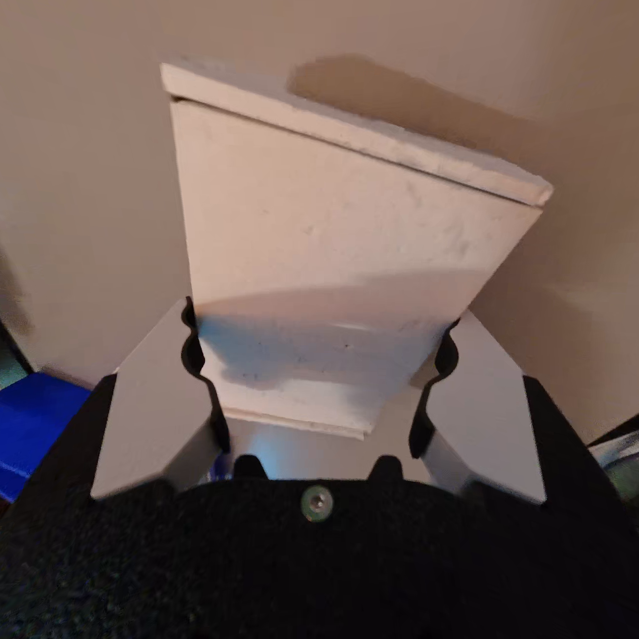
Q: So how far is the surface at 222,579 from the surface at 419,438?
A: My estimate is 2.1 inches.
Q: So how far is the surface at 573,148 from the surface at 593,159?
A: My estimate is 0.4 inches.
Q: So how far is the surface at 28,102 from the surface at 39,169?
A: My estimate is 1.6 inches.
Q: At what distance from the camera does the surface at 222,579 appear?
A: 1.6 inches from the camera.
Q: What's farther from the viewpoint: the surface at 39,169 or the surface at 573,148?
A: The surface at 39,169 is further away.
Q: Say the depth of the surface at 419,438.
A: The surface at 419,438 sits about 2.9 inches away.
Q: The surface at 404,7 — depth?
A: 4.1 inches, roughly.
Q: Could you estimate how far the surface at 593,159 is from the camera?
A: 4.5 inches from the camera.
